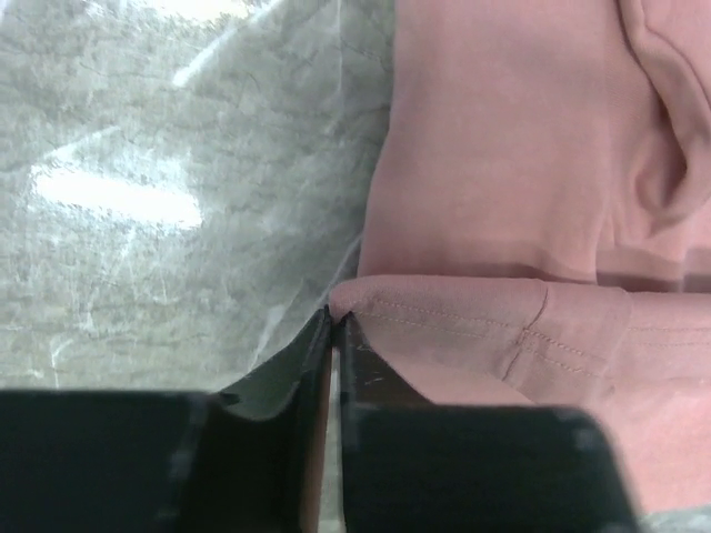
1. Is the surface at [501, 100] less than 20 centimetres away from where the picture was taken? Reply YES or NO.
YES
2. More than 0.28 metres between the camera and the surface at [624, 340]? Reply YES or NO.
NO
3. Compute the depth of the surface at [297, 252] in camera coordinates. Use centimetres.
16.3 centimetres
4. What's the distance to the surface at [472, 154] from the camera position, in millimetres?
149 millimetres
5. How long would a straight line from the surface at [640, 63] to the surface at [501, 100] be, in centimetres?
4.8 centimetres
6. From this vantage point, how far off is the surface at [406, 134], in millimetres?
144 millimetres
